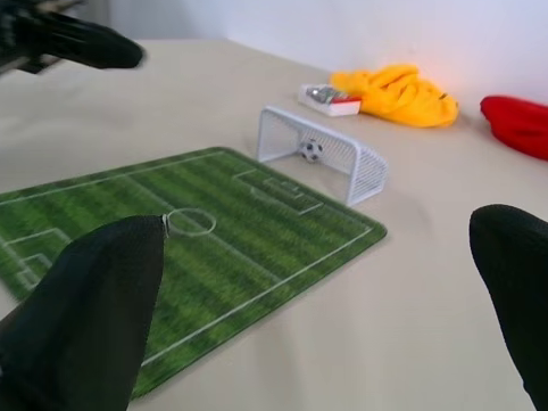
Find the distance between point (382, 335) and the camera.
24.0 centimetres.

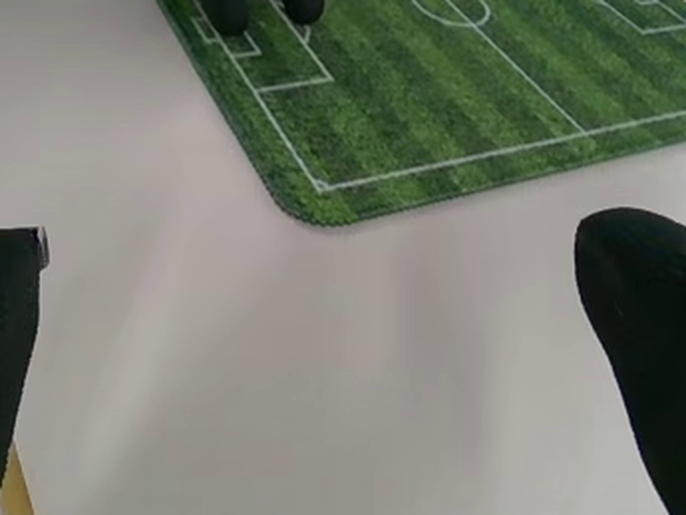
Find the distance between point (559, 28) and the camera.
32.3 centimetres.

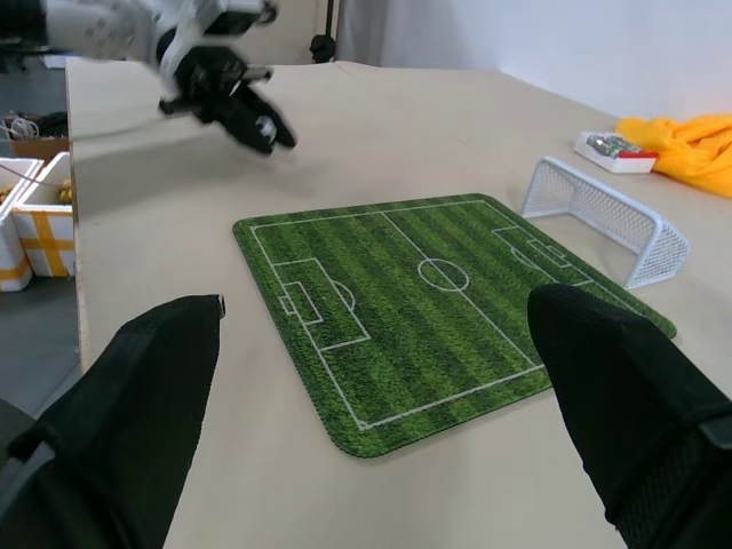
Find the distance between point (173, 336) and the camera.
7.5 centimetres.

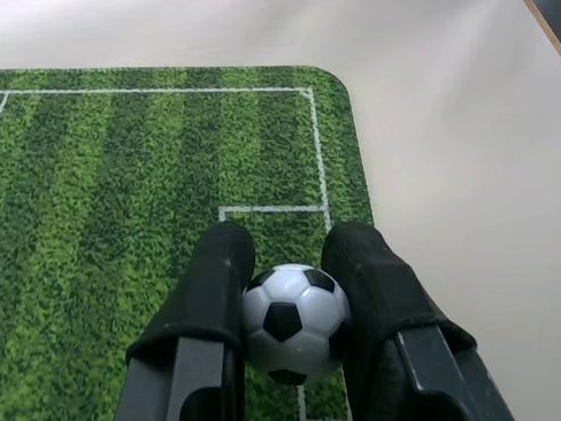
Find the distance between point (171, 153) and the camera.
15.0 centimetres.

